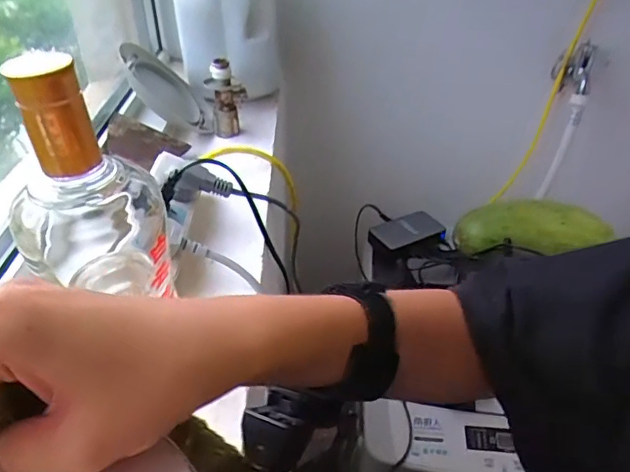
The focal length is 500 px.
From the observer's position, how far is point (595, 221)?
0.809m

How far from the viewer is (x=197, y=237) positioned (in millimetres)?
483

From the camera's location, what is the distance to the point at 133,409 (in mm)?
169

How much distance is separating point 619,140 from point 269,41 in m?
0.600

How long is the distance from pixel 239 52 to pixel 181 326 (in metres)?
0.529

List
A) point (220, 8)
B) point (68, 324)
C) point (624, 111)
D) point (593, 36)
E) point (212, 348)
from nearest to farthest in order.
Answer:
point (68, 324)
point (212, 348)
point (220, 8)
point (593, 36)
point (624, 111)

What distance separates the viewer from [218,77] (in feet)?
1.931

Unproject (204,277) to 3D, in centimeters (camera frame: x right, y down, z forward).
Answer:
(-9.6, 3.6, 43.4)

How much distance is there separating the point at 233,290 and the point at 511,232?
51.8cm

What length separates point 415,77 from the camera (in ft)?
2.713

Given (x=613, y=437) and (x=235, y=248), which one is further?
(x=235, y=248)

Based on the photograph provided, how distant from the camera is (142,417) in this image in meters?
0.171

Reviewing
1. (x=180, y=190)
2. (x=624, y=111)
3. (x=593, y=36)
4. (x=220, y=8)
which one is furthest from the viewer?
(x=624, y=111)

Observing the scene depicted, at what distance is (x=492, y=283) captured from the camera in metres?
0.334

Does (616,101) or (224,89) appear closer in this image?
(224,89)

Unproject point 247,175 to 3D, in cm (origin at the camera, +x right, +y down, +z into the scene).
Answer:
(-7.9, -7.0, 57.9)

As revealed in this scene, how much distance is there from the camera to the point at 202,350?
0.184 m

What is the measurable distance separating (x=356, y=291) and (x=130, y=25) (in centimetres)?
65.7

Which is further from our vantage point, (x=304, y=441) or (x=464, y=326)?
(x=464, y=326)

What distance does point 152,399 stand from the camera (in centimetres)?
17.2

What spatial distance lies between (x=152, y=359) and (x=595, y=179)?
91.2 centimetres

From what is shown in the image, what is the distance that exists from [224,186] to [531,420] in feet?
1.034

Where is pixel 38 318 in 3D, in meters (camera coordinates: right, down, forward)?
(-0.087, 0.026, 0.158)
